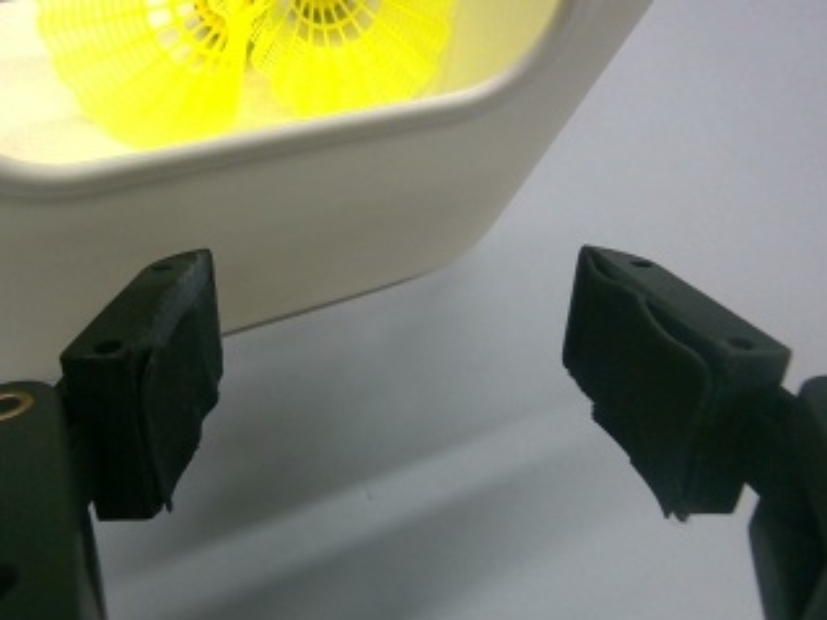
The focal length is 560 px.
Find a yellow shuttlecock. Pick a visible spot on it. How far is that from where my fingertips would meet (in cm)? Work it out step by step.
Where the fingertips would meet: pixel (380, 287), depth ≈ 10.8 cm
Yellow shuttlecock: pixel (146, 55), depth ≈ 19.3 cm
Ahead = object depth - fingertip depth = 19.3 - 10.8 = 8.5 cm
Right of the fingertips ≈ -7.7 cm
Down from the fingertips ≈ -8.3 cm
Distance = sqrt(ahead^2 + right^2 + down^2) = sqrt(8.5^2 + (-7.7)^2 + (-8.3)^2) = 14.2 cm
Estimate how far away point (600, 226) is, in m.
0.203
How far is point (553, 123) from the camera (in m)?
0.125
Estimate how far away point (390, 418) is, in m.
0.158
